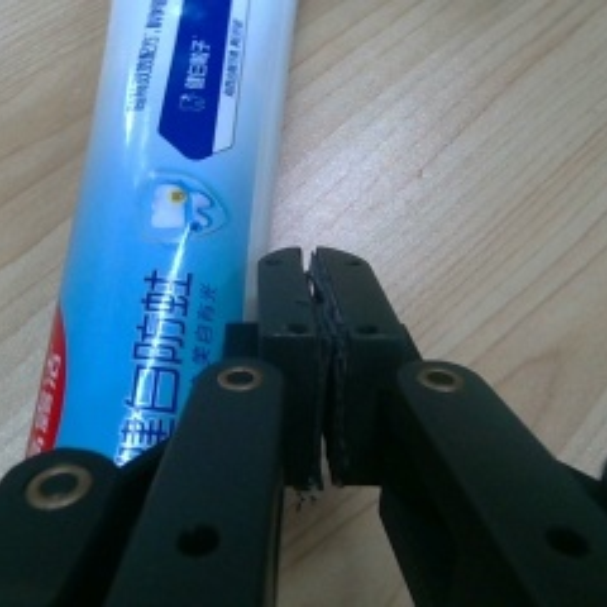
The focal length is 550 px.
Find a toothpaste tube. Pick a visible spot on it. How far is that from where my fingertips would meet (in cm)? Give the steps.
Where the fingertips would meet: at (322, 313), depth: about 11.2 cm
Toothpaste tube: at (170, 223), depth: about 10.1 cm
Forward = object depth - fingertip depth = 10.1 - 11.2 = -1.1 cm
Right of the fingertips: about -2.9 cm
Down from the fingertips: about -1.7 cm
Total distance = sqrt(forward^2 + right^2 + down^2) = sqrt((-1.1)^2 + (-2.9)^2 + (-1.7)^2) = 3.5 cm
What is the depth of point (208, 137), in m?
0.11
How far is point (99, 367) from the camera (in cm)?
9.3
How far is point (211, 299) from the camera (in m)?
0.09
